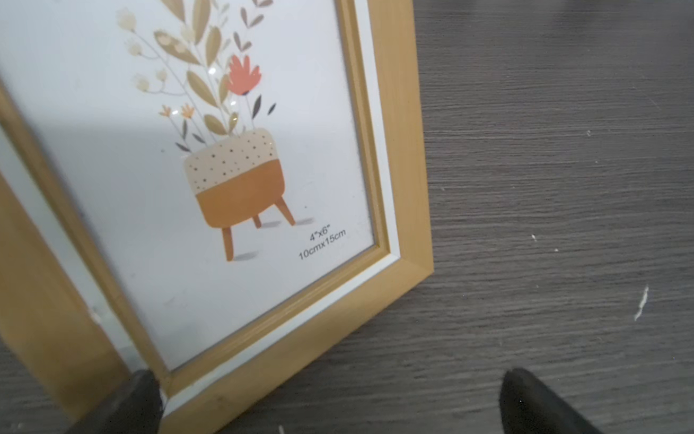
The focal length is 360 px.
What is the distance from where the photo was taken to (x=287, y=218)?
134 millimetres

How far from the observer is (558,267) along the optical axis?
0.20 meters

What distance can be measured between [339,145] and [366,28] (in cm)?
4.0

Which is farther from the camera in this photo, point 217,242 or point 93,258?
point 217,242

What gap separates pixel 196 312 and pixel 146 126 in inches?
2.40

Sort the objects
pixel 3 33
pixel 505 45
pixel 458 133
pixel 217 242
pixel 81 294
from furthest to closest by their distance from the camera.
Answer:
1. pixel 505 45
2. pixel 458 133
3. pixel 217 242
4. pixel 81 294
5. pixel 3 33

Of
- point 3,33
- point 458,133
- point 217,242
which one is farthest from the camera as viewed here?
point 458,133

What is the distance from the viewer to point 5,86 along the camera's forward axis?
7.6 cm

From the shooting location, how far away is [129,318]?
10.8 cm

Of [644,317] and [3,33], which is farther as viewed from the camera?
[644,317]

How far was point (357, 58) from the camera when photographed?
12.5 cm

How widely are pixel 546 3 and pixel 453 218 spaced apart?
0.35 meters

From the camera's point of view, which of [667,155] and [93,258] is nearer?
[93,258]

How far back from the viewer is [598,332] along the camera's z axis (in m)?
0.18

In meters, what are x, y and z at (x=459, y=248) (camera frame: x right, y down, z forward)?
(0.061, 0.015, 0.202)

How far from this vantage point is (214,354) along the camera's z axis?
129mm

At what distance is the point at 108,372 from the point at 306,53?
113 millimetres

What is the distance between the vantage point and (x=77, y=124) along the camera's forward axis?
87 mm

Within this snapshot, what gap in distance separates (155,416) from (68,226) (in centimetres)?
5.2

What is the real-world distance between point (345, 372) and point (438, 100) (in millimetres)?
203

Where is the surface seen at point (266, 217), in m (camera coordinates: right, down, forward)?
(-0.030, 0.000, 0.130)

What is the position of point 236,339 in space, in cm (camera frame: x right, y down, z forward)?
(-4.2, 4.2, 13.3)

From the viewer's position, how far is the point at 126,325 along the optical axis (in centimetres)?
10.8
